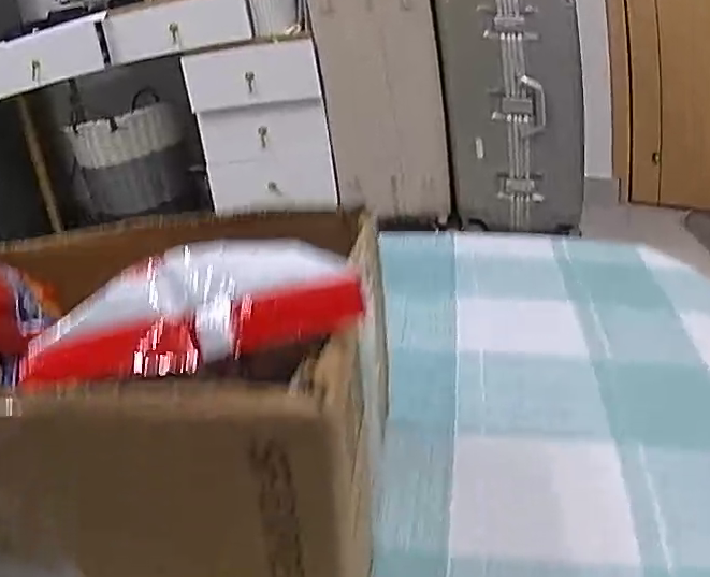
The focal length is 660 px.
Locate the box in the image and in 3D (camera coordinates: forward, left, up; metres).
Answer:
(140, 502), at (0.143, 0.050, -0.050)

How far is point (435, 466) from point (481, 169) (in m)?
1.485

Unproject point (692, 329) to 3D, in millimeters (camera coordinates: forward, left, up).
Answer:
(380, -213, -10)

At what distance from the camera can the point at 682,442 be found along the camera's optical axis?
0.921ft

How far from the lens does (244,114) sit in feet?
5.659

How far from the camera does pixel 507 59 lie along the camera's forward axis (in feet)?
5.022

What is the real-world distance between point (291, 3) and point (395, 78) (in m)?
0.320

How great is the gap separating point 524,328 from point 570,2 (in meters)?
1.364

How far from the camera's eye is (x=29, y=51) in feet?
5.483

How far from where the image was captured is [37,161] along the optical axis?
6.365ft

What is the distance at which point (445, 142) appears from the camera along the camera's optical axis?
1667 millimetres

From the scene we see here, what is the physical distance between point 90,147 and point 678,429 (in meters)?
1.843

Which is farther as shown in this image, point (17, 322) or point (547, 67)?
point (547, 67)

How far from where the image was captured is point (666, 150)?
1992mm

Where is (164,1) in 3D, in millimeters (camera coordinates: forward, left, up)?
(1605, 444, 795)

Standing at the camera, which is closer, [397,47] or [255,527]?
[255,527]

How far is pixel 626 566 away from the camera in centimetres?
21.5

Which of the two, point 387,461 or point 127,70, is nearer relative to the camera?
point 387,461
